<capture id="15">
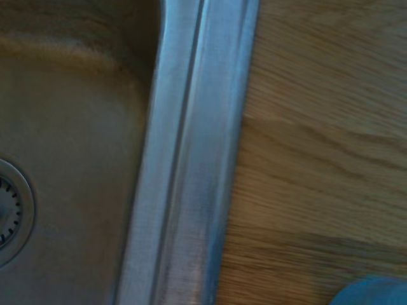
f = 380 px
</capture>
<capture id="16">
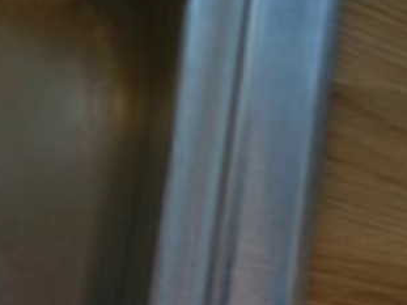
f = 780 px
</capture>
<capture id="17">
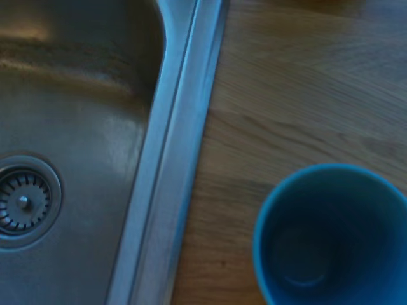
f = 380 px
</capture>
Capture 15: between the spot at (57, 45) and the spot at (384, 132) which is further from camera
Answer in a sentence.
Given the spot at (57, 45) and the spot at (384, 132), the farther one from the lens is the spot at (57, 45).

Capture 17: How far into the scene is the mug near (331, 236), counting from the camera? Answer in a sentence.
Along the camera's viewing axis, the mug near (331, 236) is 275 millimeters out.

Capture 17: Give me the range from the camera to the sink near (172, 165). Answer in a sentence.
The camera is separated from the sink near (172, 165) by 284 millimeters.

